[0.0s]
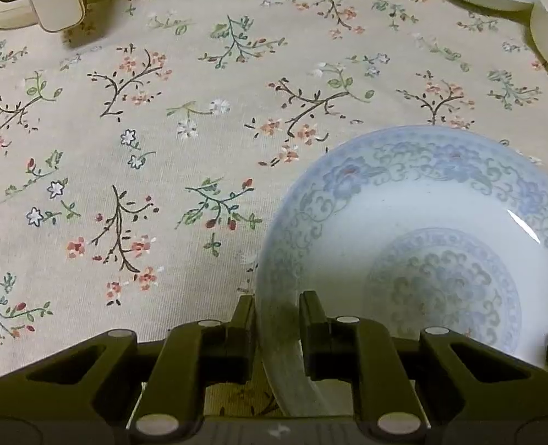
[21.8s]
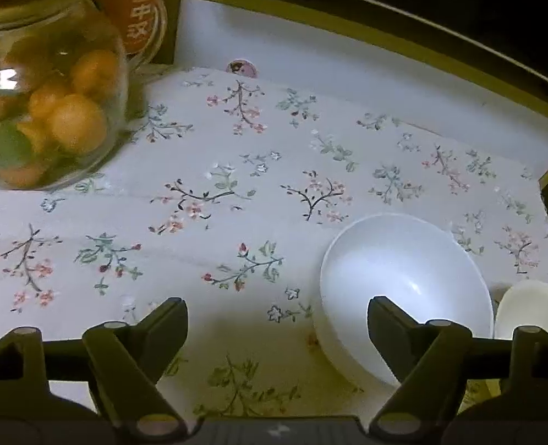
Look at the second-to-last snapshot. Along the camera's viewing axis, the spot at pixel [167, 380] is 2.9 inches out.
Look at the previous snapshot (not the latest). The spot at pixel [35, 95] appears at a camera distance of 9.0 inches.
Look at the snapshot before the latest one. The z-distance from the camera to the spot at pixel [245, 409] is 6.0 inches.
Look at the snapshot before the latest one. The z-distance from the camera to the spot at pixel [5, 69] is 9.5 inches.
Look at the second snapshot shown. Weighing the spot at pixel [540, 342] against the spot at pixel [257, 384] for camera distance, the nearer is the spot at pixel [540, 342].
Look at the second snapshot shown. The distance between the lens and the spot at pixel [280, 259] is 10.1 inches.
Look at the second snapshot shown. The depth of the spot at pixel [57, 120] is 8.6 inches.
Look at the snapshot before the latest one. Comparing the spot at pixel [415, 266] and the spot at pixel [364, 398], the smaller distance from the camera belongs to the spot at pixel [364, 398].
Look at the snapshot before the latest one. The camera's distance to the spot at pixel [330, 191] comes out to 7.1 inches.
